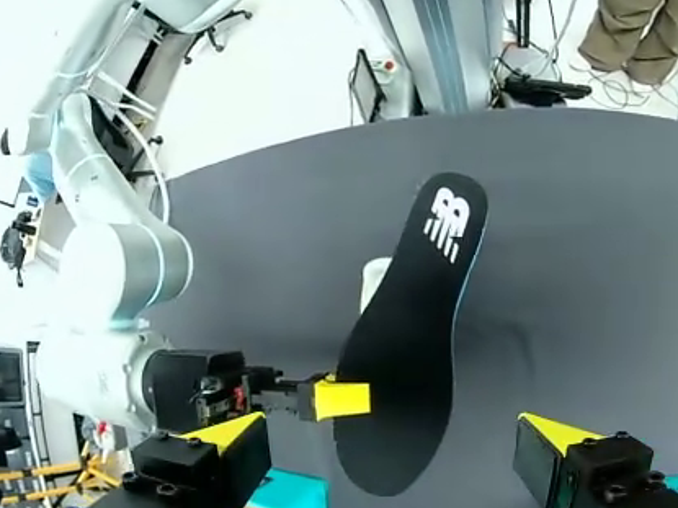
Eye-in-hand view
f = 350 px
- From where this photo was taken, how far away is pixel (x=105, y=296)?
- Depth: 294 mm.
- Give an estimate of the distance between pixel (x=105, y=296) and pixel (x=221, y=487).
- roughly 306 mm
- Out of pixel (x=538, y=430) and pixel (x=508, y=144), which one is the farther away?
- Pixel (x=508, y=144).
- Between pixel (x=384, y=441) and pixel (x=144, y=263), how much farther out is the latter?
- It's 110 mm deeper.
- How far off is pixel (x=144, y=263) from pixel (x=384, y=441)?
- 297 mm
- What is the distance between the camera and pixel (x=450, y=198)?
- The camera is 265 mm from pixel (x=450, y=198).
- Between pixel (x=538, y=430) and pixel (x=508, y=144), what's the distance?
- About 547 mm.
